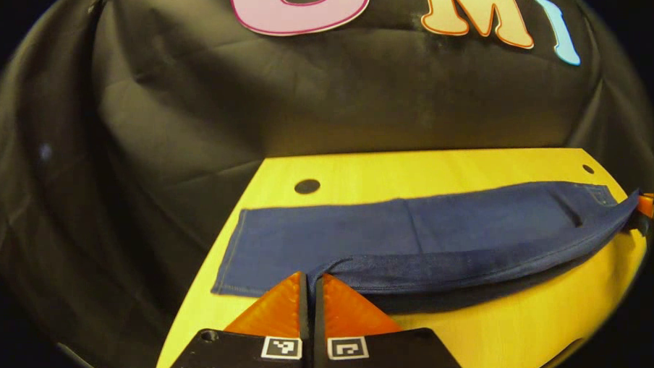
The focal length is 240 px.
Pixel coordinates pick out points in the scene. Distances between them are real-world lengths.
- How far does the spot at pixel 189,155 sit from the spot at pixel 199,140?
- 7.0 centimetres.
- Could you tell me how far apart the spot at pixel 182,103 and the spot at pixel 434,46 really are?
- 65.4 centimetres.
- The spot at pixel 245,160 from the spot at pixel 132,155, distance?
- 42.4 centimetres.
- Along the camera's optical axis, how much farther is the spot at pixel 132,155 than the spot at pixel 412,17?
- 20.2 centimetres.
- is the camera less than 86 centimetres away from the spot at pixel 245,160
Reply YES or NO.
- YES.
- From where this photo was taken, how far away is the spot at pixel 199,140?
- 57.2 centimetres.
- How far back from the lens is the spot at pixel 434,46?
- 40.0 centimetres.
